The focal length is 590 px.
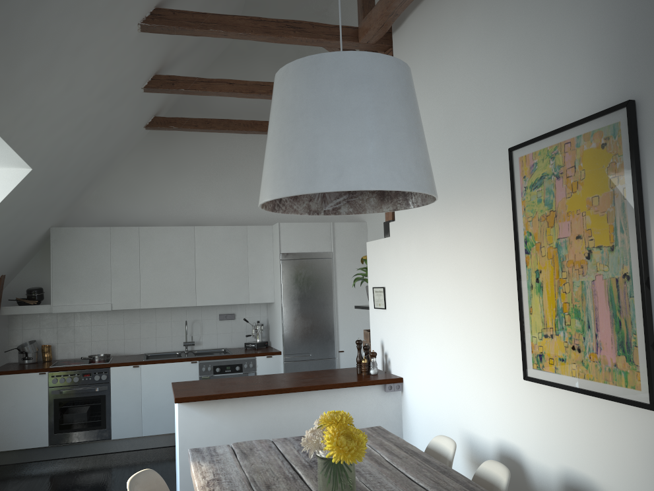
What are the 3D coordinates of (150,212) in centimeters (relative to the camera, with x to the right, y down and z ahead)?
(-210, -39, 698)

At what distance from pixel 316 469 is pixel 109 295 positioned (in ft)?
14.1

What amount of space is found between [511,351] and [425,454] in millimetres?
704

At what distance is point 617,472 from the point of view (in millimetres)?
2393

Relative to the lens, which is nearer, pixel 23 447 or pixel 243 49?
pixel 23 447

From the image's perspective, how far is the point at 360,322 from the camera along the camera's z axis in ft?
22.4

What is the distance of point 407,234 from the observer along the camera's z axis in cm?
432

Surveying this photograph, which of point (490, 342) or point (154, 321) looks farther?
point (154, 321)

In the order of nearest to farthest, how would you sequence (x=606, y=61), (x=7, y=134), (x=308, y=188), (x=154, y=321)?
(x=308, y=188)
(x=606, y=61)
(x=7, y=134)
(x=154, y=321)

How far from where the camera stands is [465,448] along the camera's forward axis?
356cm

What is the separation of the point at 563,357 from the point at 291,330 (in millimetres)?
4193

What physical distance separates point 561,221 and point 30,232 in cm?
498

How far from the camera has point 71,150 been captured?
4876 mm

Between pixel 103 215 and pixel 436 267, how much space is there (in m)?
4.47

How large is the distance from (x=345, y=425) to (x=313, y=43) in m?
3.19

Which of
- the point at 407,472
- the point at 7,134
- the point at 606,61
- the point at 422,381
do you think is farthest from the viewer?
the point at 422,381

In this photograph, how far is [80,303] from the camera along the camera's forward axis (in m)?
6.26

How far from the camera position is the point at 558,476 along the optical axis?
2.74 meters

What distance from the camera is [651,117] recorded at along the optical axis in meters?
2.20

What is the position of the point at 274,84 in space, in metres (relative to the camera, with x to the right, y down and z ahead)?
(-0.20, -0.61, 2.24)

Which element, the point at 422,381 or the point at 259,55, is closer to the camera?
the point at 422,381

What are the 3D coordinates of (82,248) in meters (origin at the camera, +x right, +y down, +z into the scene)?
(-2.64, 0.03, 6.30)

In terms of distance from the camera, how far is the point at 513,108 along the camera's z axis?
9.96 ft
